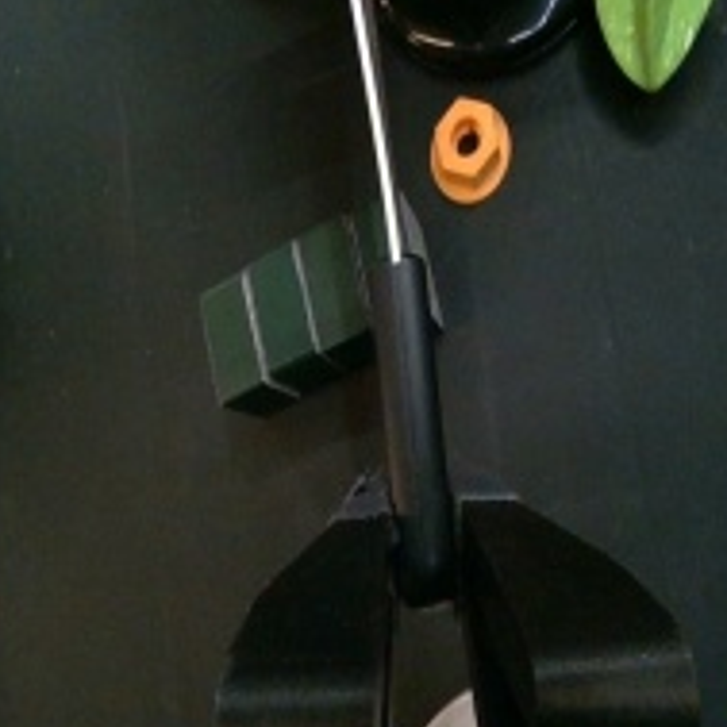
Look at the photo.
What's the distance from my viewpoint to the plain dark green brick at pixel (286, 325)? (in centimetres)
22.7
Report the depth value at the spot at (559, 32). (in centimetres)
24.3
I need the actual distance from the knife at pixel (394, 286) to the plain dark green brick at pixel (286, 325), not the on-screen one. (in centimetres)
11.4
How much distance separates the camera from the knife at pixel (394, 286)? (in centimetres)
11.7
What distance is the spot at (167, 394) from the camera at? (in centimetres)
27.9
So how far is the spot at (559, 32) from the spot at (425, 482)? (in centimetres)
18.7
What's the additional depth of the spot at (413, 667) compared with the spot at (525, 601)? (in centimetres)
14.8
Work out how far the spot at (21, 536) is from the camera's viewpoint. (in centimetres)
29.0
